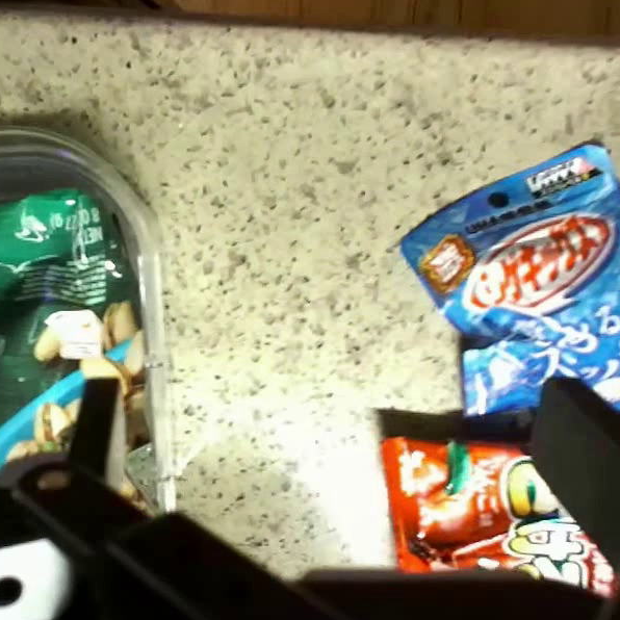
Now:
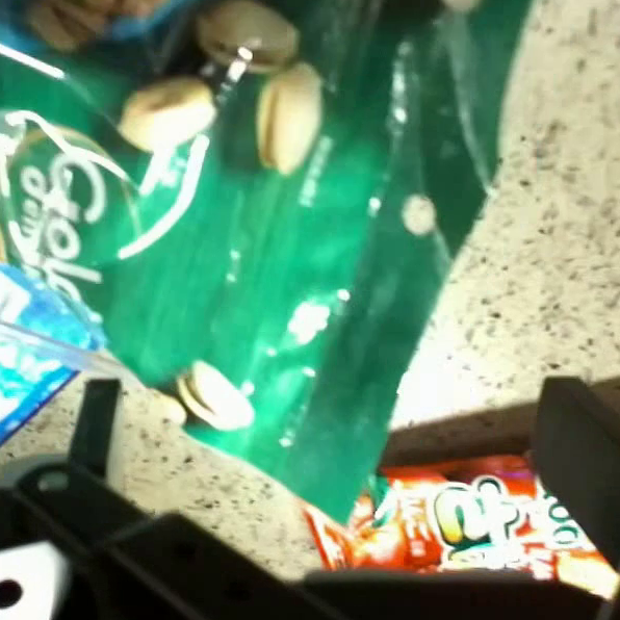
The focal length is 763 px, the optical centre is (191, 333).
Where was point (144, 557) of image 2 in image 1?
on the gripper
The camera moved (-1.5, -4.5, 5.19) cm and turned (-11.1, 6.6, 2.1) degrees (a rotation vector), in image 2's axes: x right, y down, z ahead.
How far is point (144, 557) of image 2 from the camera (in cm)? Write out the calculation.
Same point in image 1: it moves with the camera, so can't triangulate
Depth ≈ 9.2 cm
